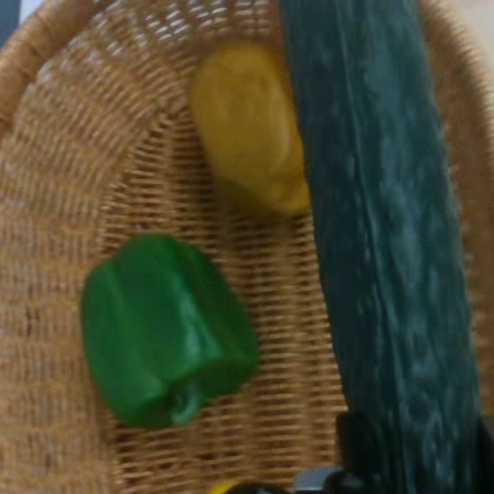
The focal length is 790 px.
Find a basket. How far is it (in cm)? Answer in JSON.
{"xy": [0, 394], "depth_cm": 38.6}
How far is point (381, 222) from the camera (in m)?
0.158
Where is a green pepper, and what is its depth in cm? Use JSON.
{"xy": [166, 329], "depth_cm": 35.5}
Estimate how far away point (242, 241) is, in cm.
41.2
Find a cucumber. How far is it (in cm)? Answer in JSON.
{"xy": [389, 262], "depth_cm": 15.7}
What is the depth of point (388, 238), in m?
0.157
